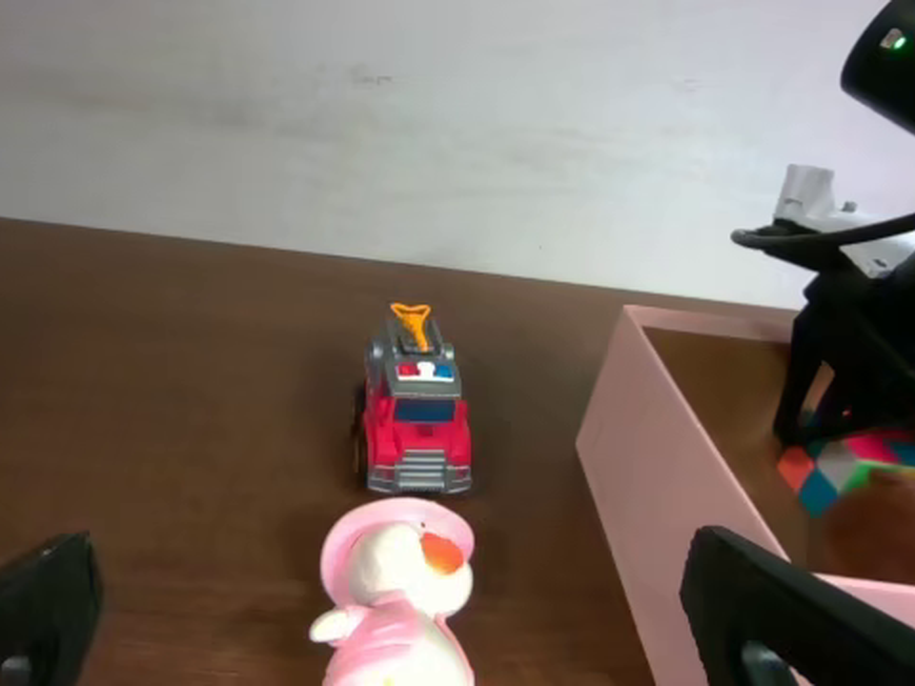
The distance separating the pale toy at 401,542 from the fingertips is 16.3 cm.
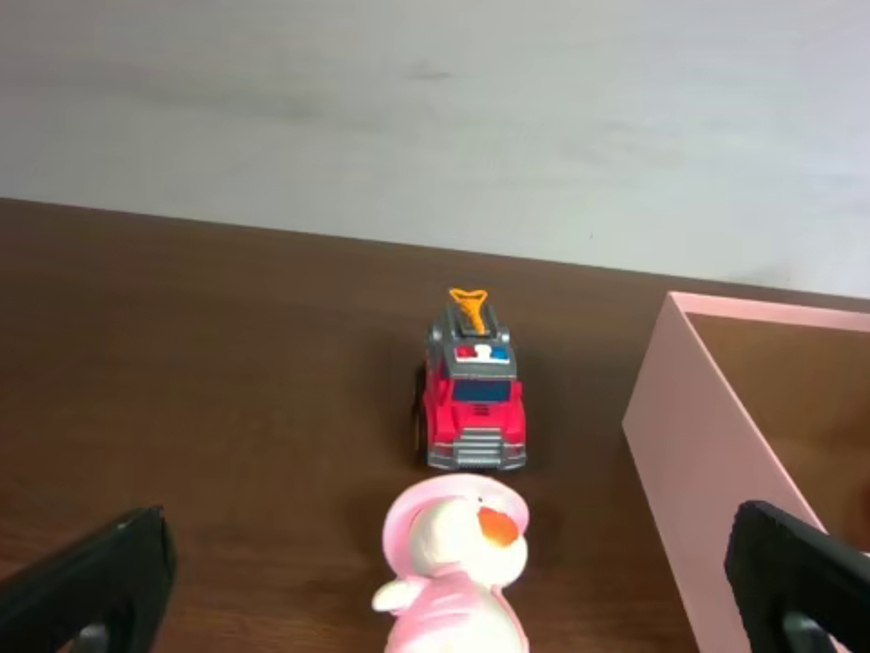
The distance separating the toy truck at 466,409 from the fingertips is 22.3 cm.
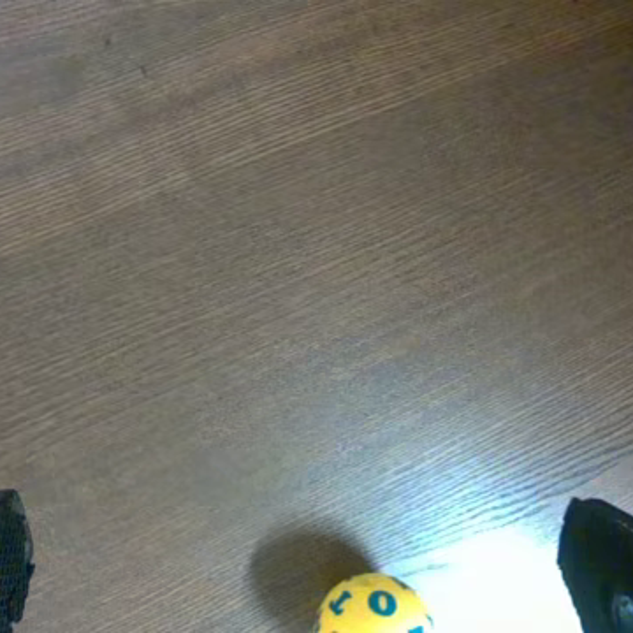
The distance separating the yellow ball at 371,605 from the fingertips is 22.2 cm.
